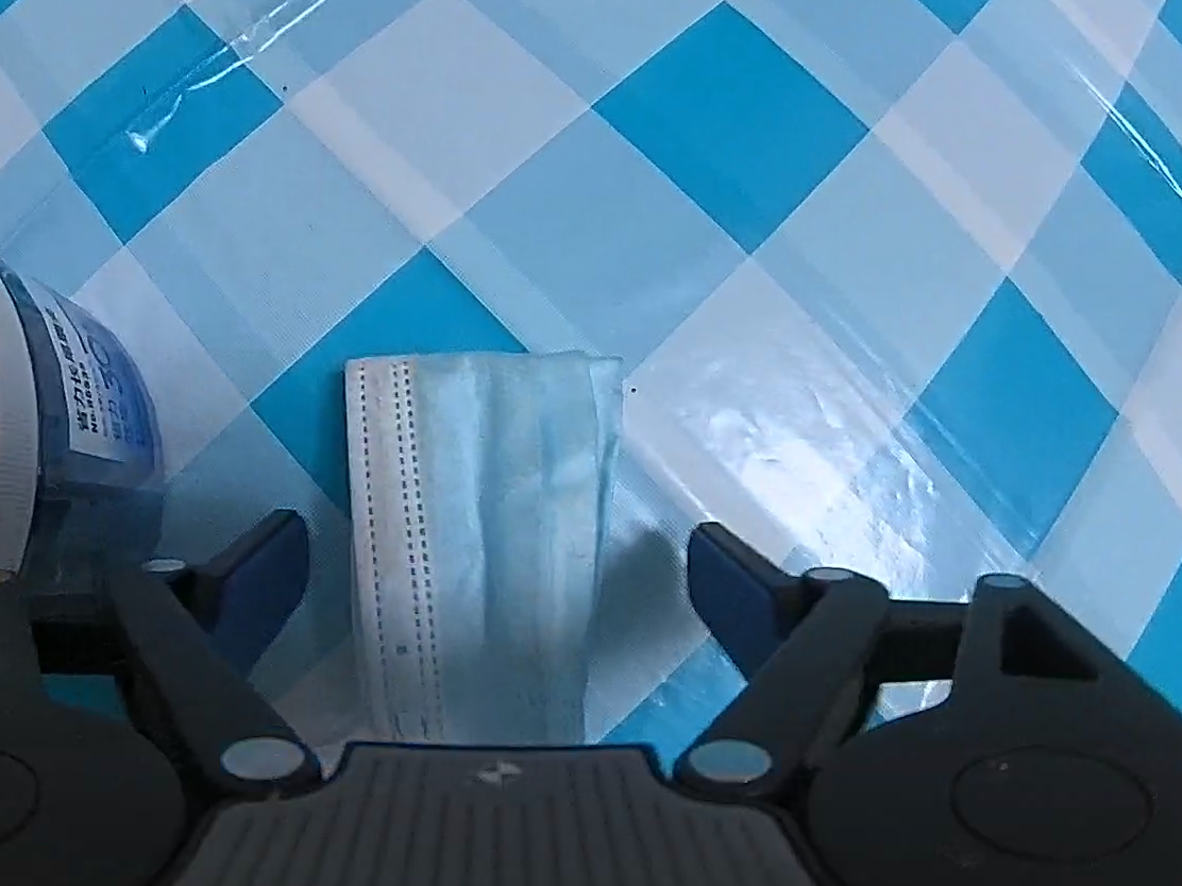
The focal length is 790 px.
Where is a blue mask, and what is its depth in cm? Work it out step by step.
Position in the image: (482, 460)
Edges: (354, 550), (600, 548)
Span in pixels = √((600 - 354)² + (550 - 548)²) = 246 px
Real span ≈ 4.6 cm
Depth = focal length × real span / span in pixels = 790 × 4.6 / 246 = 14.8 cm
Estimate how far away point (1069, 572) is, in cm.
17.1
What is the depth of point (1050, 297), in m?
0.188
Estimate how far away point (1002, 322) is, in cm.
18.7
